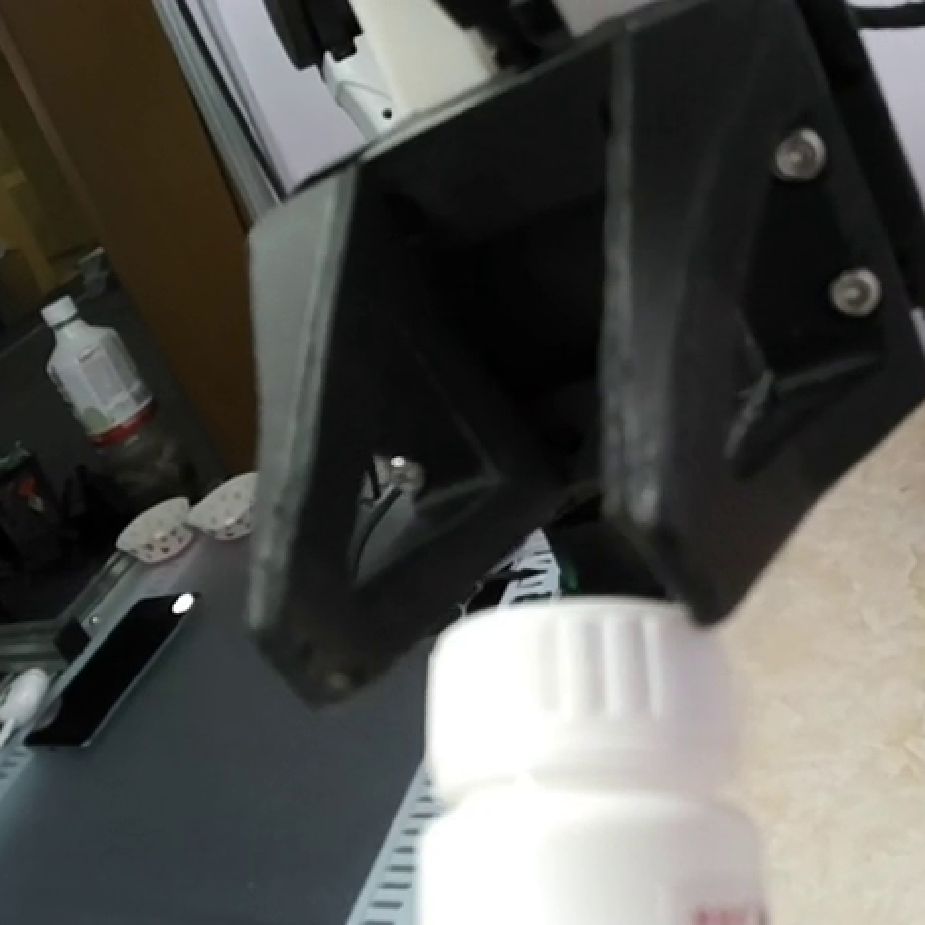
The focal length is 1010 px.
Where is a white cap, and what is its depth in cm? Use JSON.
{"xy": [600, 689], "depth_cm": 8.4}
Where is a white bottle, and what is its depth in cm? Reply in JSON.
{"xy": [91, 369], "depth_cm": 81.5}
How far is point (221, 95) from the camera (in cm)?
67.5
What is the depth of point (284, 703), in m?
0.61
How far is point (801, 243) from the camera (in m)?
0.13
